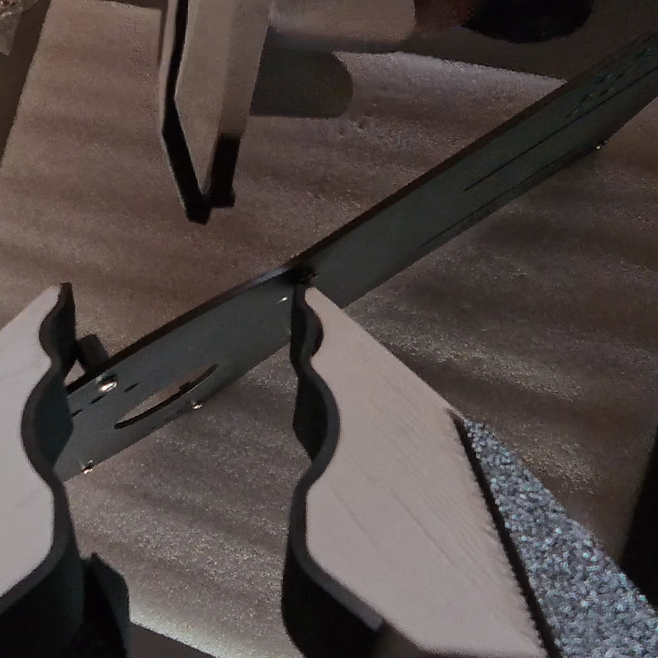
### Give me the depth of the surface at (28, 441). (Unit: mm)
Its depth is about 81mm.

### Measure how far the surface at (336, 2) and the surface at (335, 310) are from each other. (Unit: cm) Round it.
My estimate is 8cm.

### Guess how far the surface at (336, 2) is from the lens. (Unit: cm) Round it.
About 16cm from the camera.

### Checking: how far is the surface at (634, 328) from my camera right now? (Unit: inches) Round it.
11in.

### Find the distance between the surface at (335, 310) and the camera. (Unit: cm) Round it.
Its depth is about 12cm.

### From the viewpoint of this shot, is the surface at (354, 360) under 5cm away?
no

